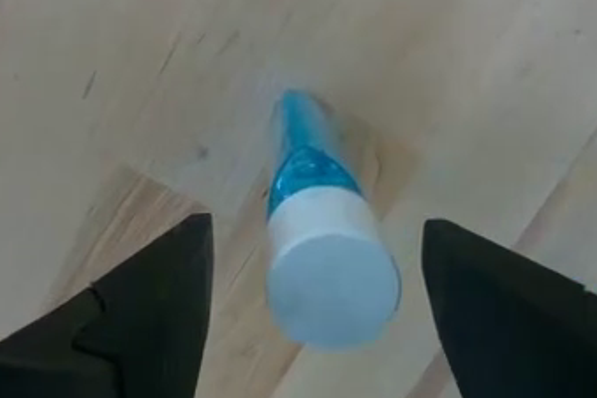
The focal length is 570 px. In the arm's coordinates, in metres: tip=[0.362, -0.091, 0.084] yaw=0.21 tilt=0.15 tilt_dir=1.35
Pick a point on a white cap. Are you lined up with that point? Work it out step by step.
White cap: pixel (335, 275)
Where the gripper would land: (320, 242)
Offset right in the image: about -0.003 m
Offset up in the image: about 0.006 m (as if seen from straight overhead; perspective puts the point's pixel below the landing spot)
Image right, in the arm's axes = (cos(yaw), sin(yaw)) = (cos(0.21), sin(0.21)) = (0.978, 0.208)
Image up, in the arm's axes = (-sin(yaw), cos(yaw)) = (-0.208, 0.978)
Move = offset right * image right + offset up * image up = -0.003 * (0.978, 0.208) + 0.006 * (-0.208, 0.978) = (-0.004, 0.005) m
Target = tip + move = (0.362, -0.091) + (-0.004, 0.005) = (0.358, -0.086) m
Distance to move = sqrt((-0.004)^2 + 0.005^2) = 0.006 m
Lined up (within 0.02 m)? 0.006 < 0.02, so yes
